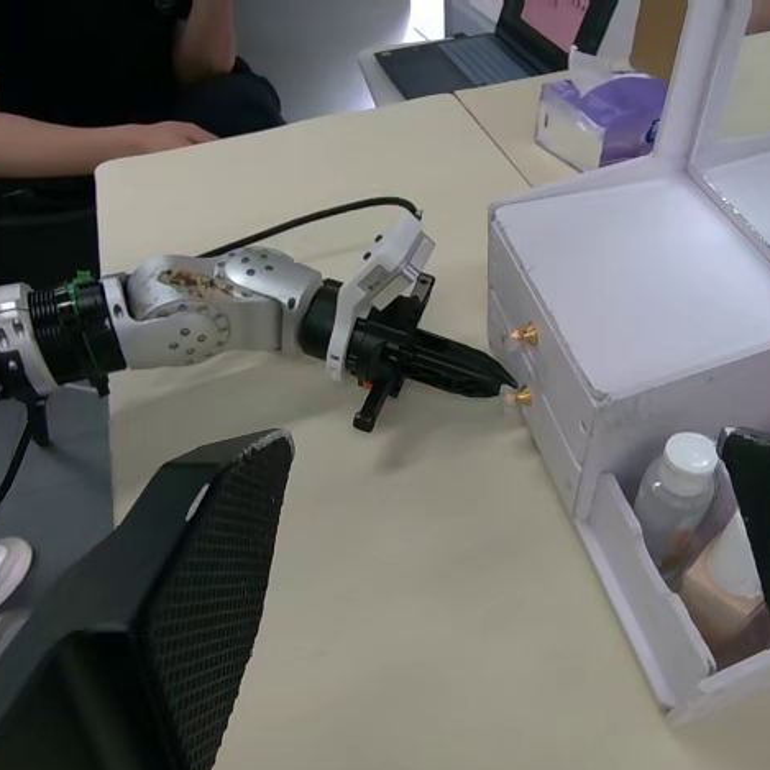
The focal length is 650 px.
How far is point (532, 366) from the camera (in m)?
0.361
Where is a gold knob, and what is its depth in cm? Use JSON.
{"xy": [522, 335], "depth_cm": 35.4}
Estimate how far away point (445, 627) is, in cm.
34.0
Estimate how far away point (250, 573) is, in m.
0.083
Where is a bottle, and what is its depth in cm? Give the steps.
Location: (675, 493)
Edge pixels: (644, 479), (703, 514)
Size in the image = sqrt((703 - 644)^2 + (514 - 479)^2) = 69 px
Actual size: about 3.0 cm
Distance from the camera = focal length * actual size / size in the image = 650 * 3.0 / 69 = 28.3 cm
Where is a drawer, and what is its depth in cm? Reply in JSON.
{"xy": [559, 378], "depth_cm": 32.4}
